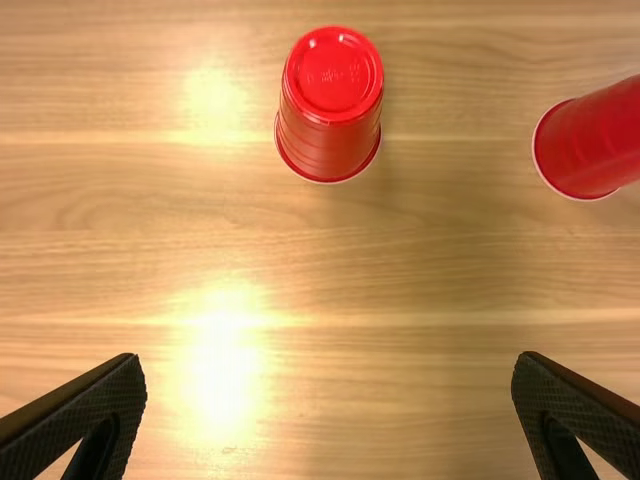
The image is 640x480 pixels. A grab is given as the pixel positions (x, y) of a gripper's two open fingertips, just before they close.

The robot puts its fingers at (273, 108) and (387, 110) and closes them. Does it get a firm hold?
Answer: Yes

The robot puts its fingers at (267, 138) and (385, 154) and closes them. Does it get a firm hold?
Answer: No

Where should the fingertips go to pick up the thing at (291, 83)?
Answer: [[269, 101], [391, 112]]

